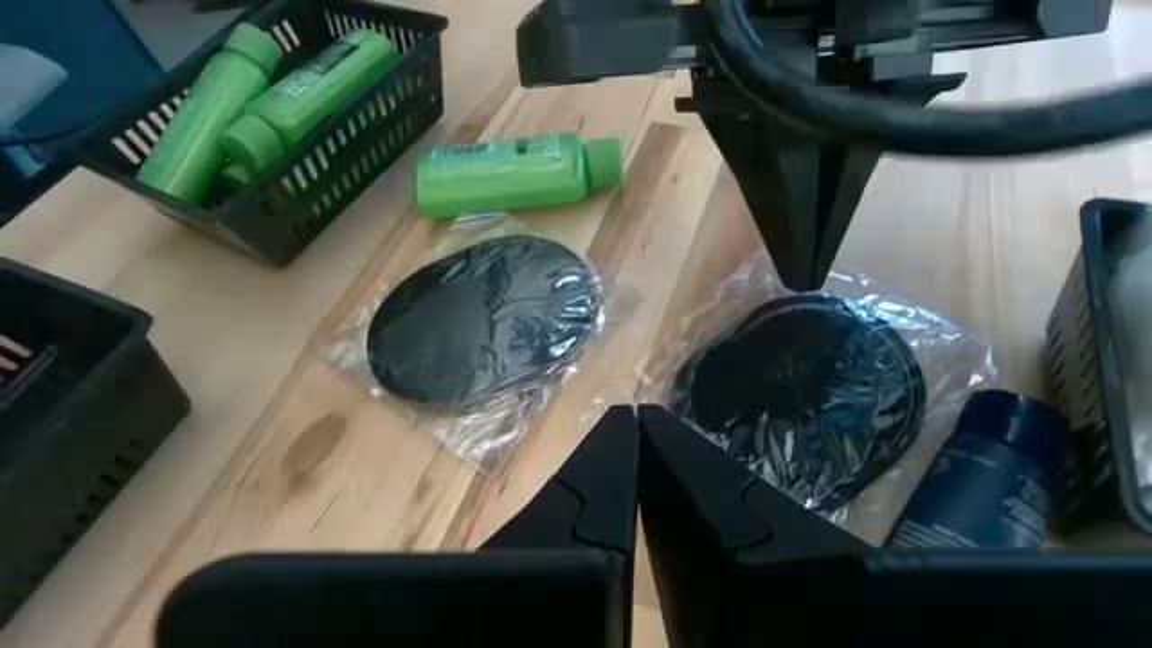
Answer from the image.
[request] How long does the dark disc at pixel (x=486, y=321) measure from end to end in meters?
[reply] Maybe 0.100 metres.
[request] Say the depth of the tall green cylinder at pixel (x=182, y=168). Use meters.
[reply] I'd say 0.269 metres.
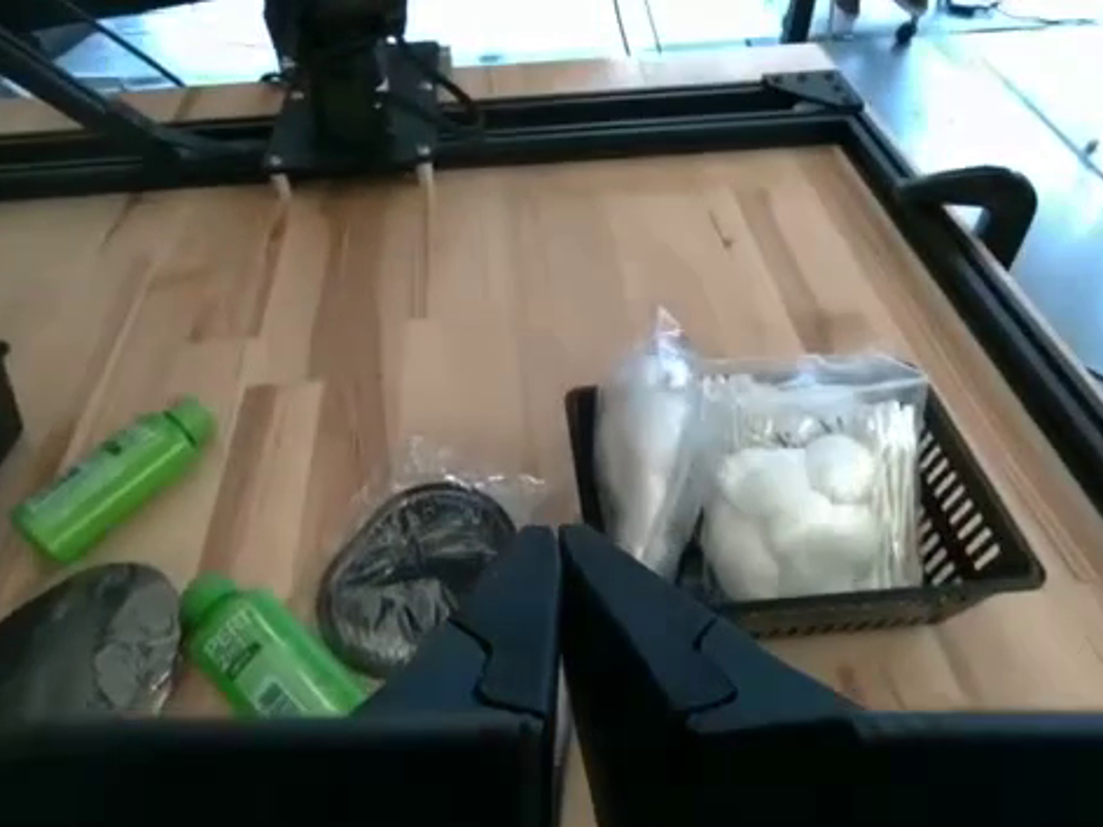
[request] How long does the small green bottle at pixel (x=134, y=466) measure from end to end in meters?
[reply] Maybe 0.096 metres.
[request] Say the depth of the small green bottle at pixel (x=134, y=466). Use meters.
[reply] I'd say 0.356 metres.
